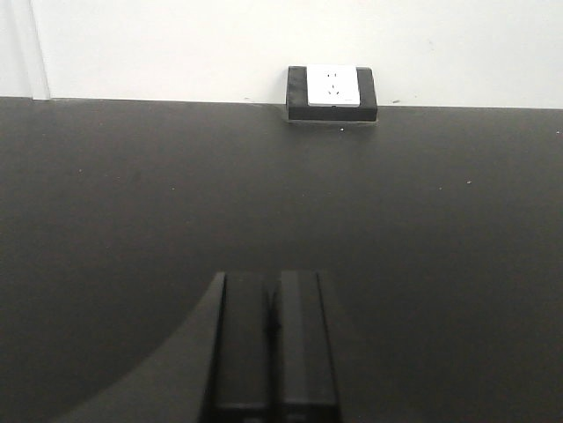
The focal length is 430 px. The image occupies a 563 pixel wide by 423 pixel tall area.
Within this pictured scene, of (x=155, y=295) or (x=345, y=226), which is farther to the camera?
(x=345, y=226)

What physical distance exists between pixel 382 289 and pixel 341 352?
0.290 metres

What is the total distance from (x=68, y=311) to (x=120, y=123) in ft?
1.332

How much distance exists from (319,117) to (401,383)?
49.3 cm

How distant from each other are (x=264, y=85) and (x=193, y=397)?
742 mm

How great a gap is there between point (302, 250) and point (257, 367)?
322 mm

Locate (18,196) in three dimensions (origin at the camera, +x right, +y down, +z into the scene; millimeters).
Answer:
(-275, 4, 475)

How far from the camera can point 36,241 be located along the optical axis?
403 millimetres

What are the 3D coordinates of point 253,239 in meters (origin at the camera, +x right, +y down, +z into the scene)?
(-0.017, 0.045, 0.417)

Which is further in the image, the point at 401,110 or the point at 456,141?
the point at 401,110

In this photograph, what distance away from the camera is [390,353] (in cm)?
30.3

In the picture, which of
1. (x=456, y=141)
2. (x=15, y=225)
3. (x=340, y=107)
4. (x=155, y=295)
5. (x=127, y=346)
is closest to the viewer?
(x=127, y=346)

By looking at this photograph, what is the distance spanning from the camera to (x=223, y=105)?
770mm

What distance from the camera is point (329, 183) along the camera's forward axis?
52.1 centimetres

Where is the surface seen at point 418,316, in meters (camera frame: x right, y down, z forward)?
(0.113, 0.095, 0.335)

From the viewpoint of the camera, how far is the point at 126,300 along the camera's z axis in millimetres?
340

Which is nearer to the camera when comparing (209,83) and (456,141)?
(456,141)

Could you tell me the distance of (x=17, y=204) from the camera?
1.514ft

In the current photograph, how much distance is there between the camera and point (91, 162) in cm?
55.2

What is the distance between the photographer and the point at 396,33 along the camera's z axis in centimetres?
73.9

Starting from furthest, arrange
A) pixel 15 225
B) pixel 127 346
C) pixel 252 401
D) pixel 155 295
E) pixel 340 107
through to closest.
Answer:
1. pixel 340 107
2. pixel 15 225
3. pixel 155 295
4. pixel 127 346
5. pixel 252 401

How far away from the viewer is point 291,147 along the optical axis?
61.4 centimetres
